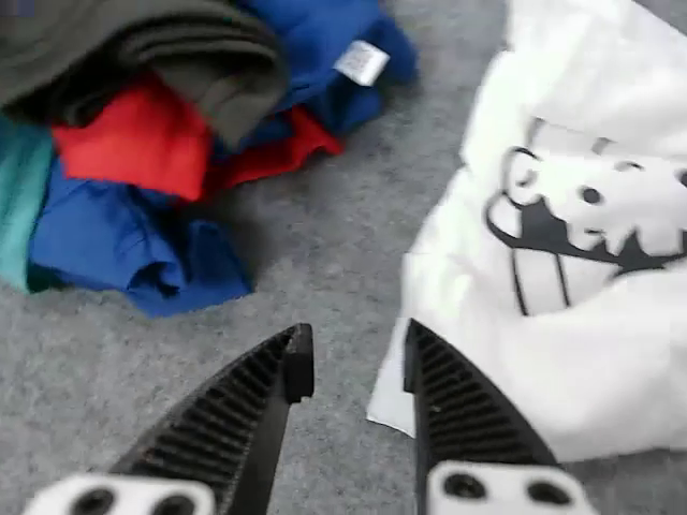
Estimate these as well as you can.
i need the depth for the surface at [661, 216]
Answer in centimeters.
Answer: Around 20.8cm.
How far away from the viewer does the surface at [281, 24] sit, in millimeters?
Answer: 192mm from the camera.
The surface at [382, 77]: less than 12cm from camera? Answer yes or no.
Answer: no
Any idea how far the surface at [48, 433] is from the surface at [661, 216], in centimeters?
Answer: Somewhere around 28.8cm.
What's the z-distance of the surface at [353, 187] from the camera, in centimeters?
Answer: 23.1cm or so.
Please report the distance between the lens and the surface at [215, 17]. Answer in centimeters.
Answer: Roughly 15.2cm from the viewpoint.
